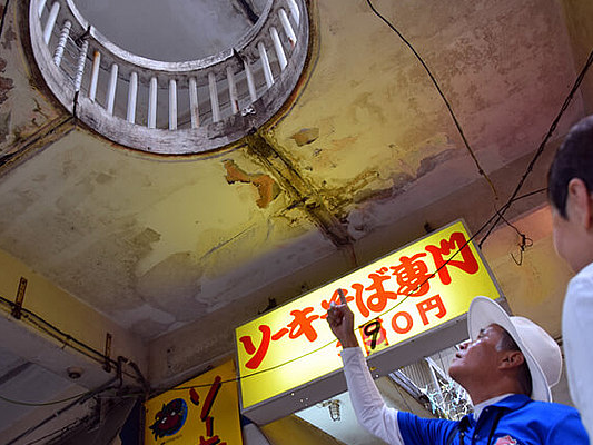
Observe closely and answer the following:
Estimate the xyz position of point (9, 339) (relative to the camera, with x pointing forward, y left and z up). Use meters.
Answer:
(4.57, 2.45, -1.00)

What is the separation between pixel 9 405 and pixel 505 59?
6263 mm

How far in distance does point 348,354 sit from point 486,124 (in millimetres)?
2663

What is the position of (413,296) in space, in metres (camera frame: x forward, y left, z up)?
(3.96, -0.86, -0.55)

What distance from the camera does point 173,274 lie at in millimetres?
5194

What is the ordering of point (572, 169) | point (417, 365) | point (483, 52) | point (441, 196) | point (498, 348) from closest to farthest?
point (572, 169) → point (498, 348) → point (483, 52) → point (441, 196) → point (417, 365)

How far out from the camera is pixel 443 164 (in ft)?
15.4

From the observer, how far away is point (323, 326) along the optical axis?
4.18m

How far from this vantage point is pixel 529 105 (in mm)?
4388

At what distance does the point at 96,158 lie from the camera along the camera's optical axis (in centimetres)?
425

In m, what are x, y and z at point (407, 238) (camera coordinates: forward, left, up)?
(4.94, -1.02, -0.15)

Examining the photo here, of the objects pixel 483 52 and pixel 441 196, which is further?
pixel 441 196

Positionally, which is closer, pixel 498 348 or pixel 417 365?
pixel 498 348

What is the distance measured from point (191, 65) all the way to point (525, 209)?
11.7 ft

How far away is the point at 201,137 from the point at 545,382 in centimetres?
324

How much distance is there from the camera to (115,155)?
4266 millimetres

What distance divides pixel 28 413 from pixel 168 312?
2242mm

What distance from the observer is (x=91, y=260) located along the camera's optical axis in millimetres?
4941

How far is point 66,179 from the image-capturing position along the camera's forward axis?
171 inches

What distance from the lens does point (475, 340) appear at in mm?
2396

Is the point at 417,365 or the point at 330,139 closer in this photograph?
the point at 330,139

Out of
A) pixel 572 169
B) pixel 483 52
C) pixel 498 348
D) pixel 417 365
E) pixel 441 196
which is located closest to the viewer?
pixel 572 169

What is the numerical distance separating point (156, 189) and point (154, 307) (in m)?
1.49
